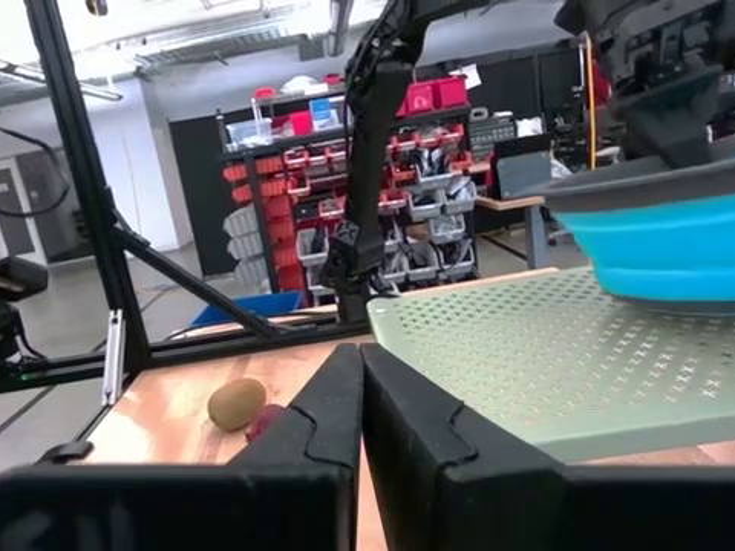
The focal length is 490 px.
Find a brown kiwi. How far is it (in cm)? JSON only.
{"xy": [238, 398], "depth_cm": 56.0}
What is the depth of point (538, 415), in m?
0.23
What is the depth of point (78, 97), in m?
0.71
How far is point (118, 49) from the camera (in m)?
4.89
